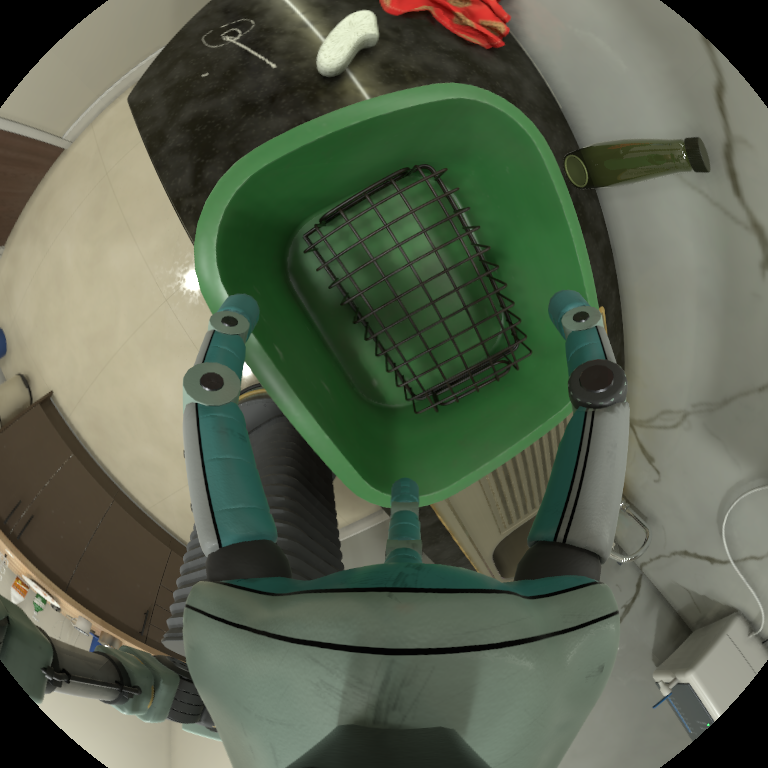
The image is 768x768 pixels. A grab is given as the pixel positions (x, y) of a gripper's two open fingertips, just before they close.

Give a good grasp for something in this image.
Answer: [[316, 37], [373, 57]]

